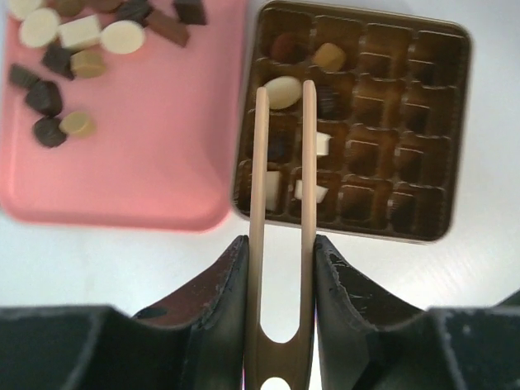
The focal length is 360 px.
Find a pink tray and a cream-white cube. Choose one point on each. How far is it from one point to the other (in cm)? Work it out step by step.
Pink tray: at (136, 177), depth ~ 33.7 cm
Cream-white cube: at (81, 32), depth ~ 32.3 cm
Difference across the image ~ 14.0 cm
Depth difference = 33.7 - 32.3 = 1.4 cm
Distance = sqrt(difference across the image**2 + depth difference**2) = sqrt(14.0**2 + 1.4**2) = 14.1 cm
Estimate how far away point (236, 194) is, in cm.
28.8
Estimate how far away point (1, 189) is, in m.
0.324
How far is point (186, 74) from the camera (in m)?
0.340
